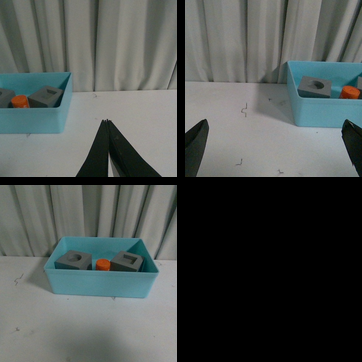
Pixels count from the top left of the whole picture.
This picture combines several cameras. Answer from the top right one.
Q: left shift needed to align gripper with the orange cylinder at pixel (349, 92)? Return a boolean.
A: False
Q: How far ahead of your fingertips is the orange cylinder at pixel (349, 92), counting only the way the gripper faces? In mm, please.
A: 307 mm.
